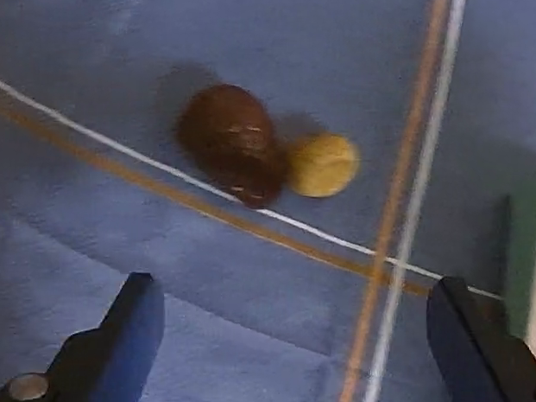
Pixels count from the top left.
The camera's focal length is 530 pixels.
[INFO] physical length of the dark brown fruit near x=226, y=129: 4.3 cm
[INFO] gripper opening for the dark brown fruit near x=226, y=129: 2.8 cm
